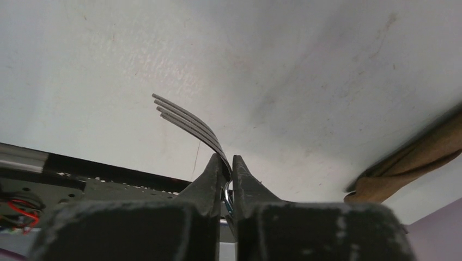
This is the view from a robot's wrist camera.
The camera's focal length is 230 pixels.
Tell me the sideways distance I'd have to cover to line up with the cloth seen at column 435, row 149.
Right by 0.284 metres

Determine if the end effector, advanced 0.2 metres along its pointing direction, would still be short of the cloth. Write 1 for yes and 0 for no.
0

